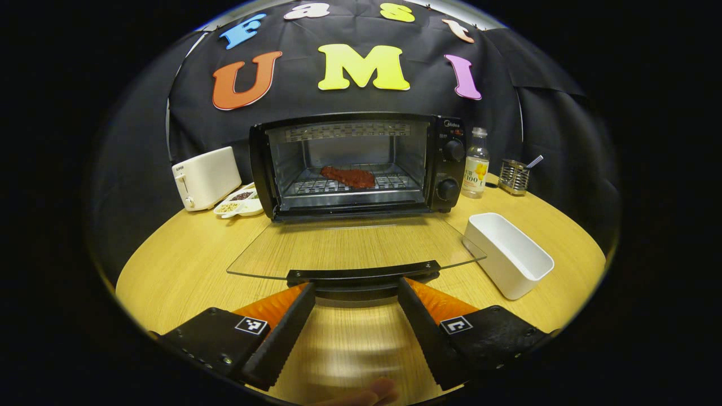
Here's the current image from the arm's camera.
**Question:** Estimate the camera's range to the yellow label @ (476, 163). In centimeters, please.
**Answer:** The depth is 31.5 centimeters.

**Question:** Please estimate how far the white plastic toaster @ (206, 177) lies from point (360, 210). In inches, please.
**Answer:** About 15.4 inches, straight-line.

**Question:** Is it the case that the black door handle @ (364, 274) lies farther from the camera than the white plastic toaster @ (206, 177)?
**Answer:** No

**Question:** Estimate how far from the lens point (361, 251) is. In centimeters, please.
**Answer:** About 23.3 centimeters from the camera.

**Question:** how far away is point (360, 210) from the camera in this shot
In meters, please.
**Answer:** Close to 0.288 meters.

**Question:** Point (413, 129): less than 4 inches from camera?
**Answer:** No

